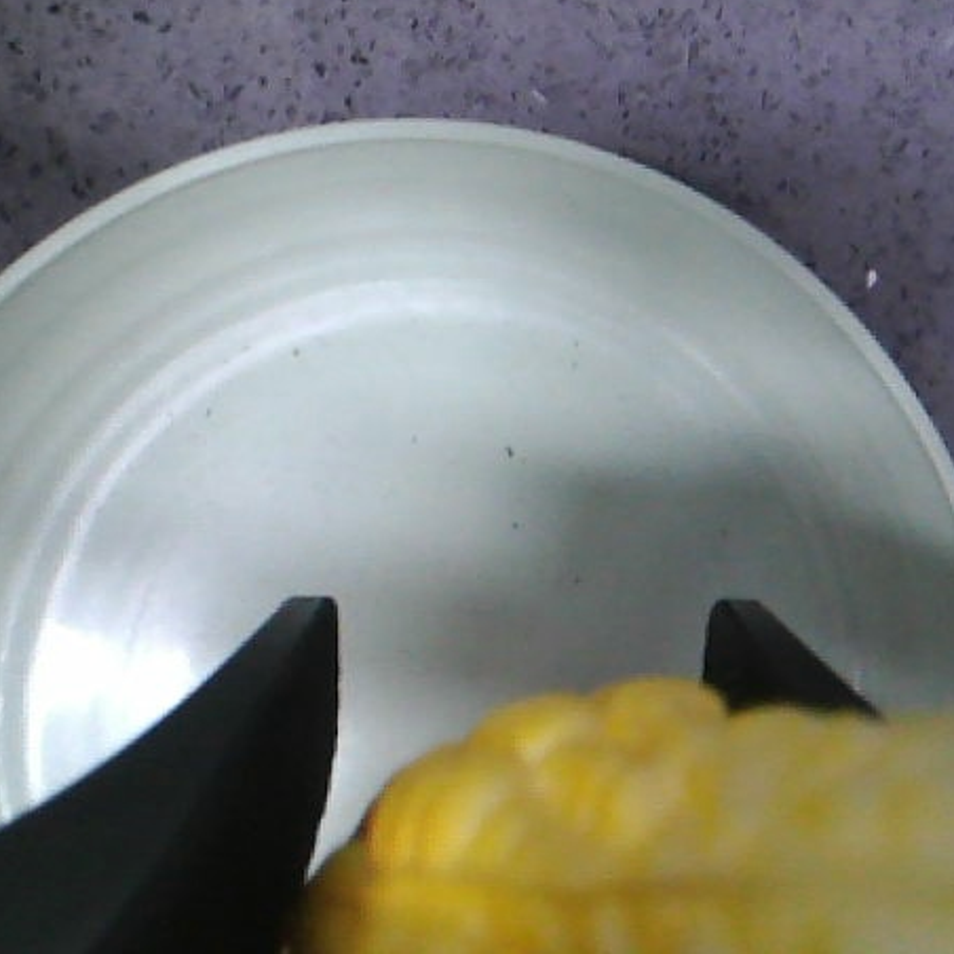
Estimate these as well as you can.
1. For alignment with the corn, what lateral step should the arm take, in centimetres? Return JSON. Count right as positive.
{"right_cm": 0.7}
